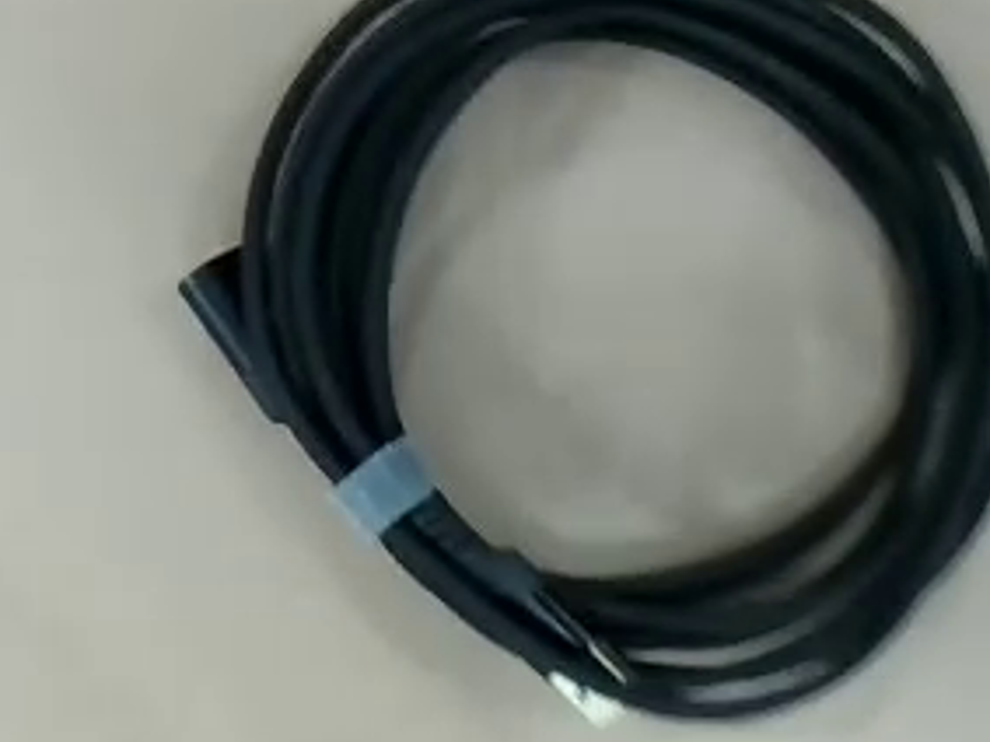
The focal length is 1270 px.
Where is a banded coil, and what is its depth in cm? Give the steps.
Position in the image: (379, 498)
Endpoints: (338, 27), (957, 558)
Apparent span = √((957 − 338)² + (558 − 27)²) = 816 px
True span ≈ 14.6 cm
Depth = focal length × true span ÷ apparent span = 1270 × 14.6 ÷ 816 = 22.7 cm
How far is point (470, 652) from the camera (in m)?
0.24
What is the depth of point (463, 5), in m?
0.20
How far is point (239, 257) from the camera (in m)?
0.22
